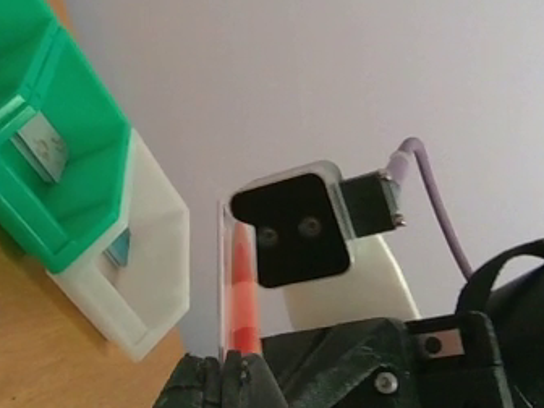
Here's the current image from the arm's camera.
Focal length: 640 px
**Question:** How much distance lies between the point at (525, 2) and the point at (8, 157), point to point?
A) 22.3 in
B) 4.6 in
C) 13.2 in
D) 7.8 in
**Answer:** A) 22.3 in

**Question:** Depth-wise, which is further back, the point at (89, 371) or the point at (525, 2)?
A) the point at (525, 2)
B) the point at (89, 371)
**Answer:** A) the point at (525, 2)

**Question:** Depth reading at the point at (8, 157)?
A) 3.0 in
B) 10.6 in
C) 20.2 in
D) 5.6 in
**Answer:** C) 20.2 in

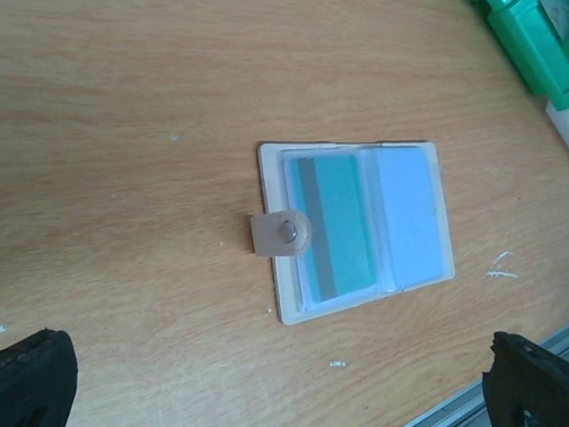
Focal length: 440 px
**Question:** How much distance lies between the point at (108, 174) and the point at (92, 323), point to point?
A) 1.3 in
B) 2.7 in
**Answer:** B) 2.7 in

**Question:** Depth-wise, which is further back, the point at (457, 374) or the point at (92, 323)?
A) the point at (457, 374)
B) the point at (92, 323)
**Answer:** A) the point at (457, 374)

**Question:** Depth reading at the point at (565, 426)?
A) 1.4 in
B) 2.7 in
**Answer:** B) 2.7 in

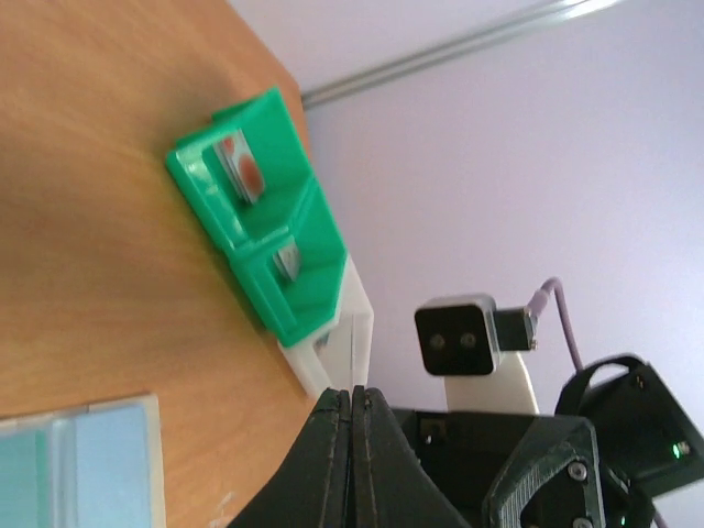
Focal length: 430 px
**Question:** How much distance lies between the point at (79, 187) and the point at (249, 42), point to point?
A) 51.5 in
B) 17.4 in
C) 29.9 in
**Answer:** B) 17.4 in

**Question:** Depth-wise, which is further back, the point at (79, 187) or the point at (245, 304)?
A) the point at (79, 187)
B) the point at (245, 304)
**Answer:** B) the point at (245, 304)

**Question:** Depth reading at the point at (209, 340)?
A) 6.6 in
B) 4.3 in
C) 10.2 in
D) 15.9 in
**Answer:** D) 15.9 in

